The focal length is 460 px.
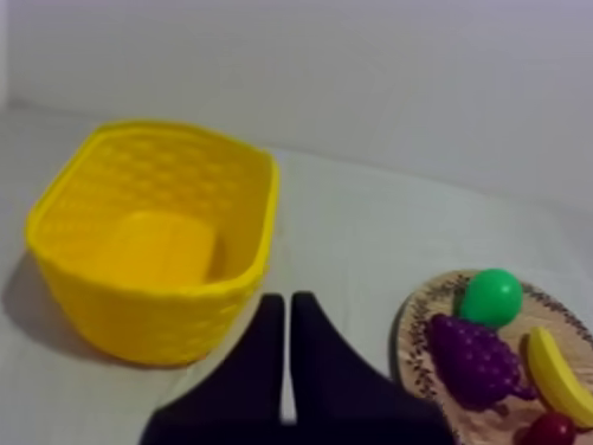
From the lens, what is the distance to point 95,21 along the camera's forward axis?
593 mm

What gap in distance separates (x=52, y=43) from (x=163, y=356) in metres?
0.534

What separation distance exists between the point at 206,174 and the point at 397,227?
0.952ft

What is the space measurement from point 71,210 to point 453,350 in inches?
15.67

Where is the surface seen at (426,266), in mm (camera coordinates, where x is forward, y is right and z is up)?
(593, 174, -59)

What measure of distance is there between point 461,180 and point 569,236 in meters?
0.251

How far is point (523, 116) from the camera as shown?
0.727 m

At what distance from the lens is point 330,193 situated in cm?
67.6

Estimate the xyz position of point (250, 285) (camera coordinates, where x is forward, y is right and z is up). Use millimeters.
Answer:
(336, -34, -47)

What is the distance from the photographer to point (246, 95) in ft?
2.244

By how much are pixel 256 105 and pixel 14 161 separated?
37.3 cm

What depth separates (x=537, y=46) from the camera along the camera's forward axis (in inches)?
25.62

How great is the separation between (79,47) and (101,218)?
331mm

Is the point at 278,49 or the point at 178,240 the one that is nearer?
the point at 178,240

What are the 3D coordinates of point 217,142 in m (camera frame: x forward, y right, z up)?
(0.484, -0.085, 0.086)

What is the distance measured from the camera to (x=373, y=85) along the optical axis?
687mm

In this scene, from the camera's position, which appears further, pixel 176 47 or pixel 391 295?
pixel 176 47

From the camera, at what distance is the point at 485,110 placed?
0.718m

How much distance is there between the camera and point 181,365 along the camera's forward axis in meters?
0.391

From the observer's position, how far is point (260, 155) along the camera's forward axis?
1.548 ft

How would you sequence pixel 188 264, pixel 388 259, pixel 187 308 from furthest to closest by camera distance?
pixel 388 259, pixel 188 264, pixel 187 308

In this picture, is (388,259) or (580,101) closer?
(388,259)

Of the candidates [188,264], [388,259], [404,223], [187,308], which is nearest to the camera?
[187,308]
